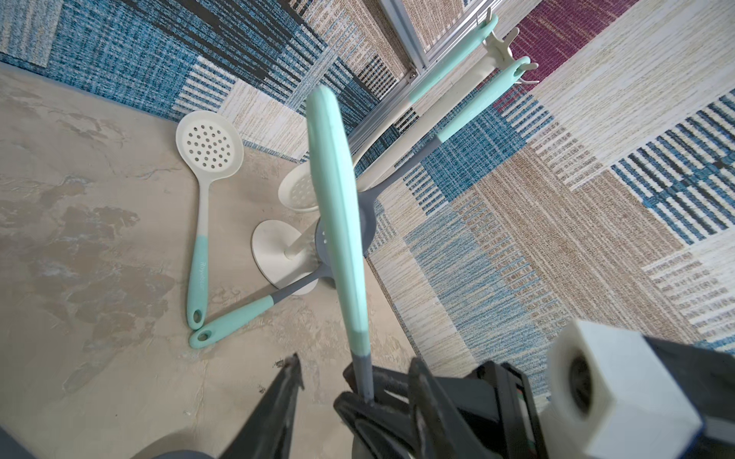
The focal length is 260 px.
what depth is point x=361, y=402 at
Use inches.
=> 5.9 inches
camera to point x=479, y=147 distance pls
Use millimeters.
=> 578 millimeters
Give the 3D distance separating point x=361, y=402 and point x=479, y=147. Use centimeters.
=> 57.1 centimeters
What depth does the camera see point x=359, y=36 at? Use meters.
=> 0.528 meters
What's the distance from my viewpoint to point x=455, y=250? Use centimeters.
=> 60.0 centimeters
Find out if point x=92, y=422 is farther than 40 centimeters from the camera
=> nope
